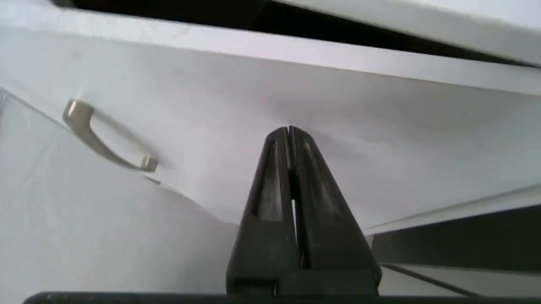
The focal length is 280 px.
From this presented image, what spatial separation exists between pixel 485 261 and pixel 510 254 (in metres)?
0.048

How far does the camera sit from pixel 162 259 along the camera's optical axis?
3.076 feet

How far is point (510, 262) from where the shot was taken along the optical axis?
393 millimetres

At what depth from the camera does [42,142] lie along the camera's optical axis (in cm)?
102.7

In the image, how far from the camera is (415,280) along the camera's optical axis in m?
0.905

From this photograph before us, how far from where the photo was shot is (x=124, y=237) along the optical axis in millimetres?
943

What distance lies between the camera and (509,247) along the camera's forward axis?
1.319 feet

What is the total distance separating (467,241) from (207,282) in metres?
0.759

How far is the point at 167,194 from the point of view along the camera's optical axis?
0.993 meters

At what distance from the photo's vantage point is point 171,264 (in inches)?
36.75

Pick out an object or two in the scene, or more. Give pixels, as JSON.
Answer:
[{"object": "door panel", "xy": [397, 110]}, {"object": "handle", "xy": [85, 127]}]

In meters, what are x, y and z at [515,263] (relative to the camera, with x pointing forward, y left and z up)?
(0.385, -0.345, -0.160)

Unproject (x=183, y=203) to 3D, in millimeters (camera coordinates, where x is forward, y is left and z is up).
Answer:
(985, 309, -191)
